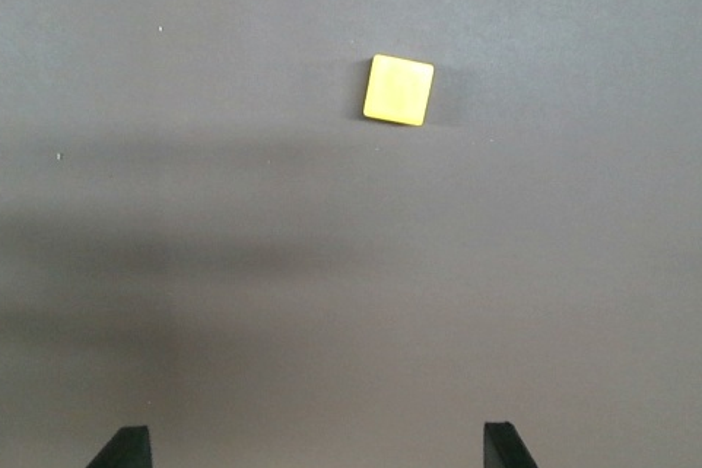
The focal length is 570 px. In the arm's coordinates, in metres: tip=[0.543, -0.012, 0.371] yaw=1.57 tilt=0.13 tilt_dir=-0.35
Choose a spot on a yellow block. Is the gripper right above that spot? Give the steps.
Yellow block: pixel (399, 80)
Spot straight below the gripper: (357, 195)
Offset right in the image ≈ 0.037 m
Offset up in the image ≈ 0.104 m
Image right, in the arm's axes = (cos(yaw), sin(yaw)) = (cos(1.57), sin(1.57)) = (0.001, 1.000)
Image up, in the arm's axes = (-sin(yaw), cos(yaw)) = (-1.000, 0.001)
Move = offset right * image right + offset up * image up = 0.037 * (0.001, 1.000) + 0.104 * (-1.000, 0.001) = (-0.104, 0.037) m
Target = tip + move = (0.543, -0.012) + (-0.104, 0.037) = (0.439, 0.025) m
Length of the move = sqrt((-0.104)^2 + 0.037^2) = 0.110 m
Lined up (within 0.02 m)? 0.110 >= 0.02, so no
